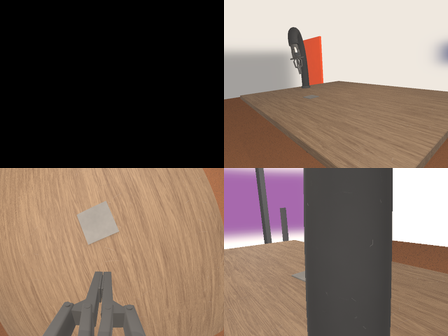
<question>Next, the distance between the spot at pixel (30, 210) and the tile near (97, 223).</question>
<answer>241 mm</answer>
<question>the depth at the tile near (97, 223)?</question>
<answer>296 mm</answer>
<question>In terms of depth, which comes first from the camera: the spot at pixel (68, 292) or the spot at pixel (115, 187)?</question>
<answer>the spot at pixel (115, 187)</answer>
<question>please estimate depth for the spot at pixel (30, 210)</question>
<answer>321 mm</answer>
